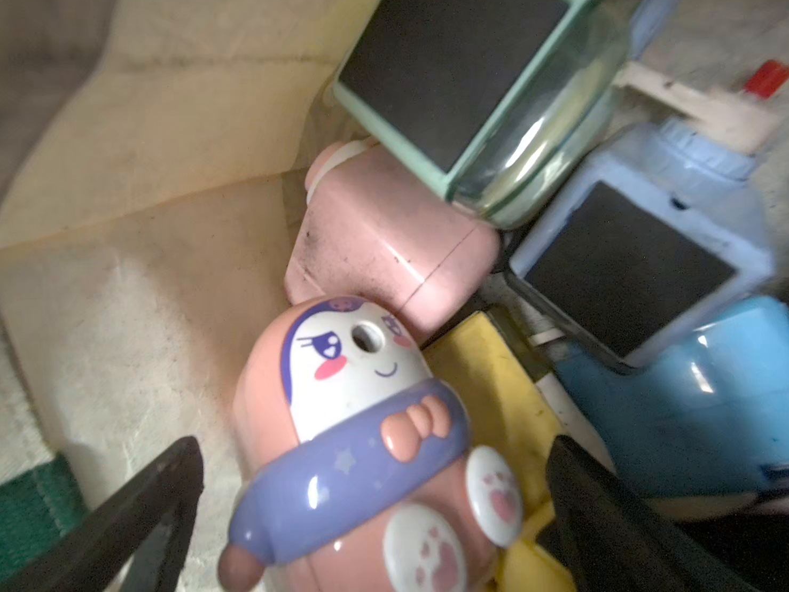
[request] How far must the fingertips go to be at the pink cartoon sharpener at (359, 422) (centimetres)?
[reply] 2.2 cm
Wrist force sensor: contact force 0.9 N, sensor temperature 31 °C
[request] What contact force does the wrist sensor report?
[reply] 0.9 N
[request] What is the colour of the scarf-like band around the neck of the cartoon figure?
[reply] Purple-blue
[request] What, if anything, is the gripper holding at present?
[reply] The gripper does not appear to be holding anything.
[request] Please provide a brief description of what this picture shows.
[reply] A robot gripper's open fingers are positioned near a pink cartoon-figure object with a smiling face, among several pastel-coloured plastic items, some with black panels.
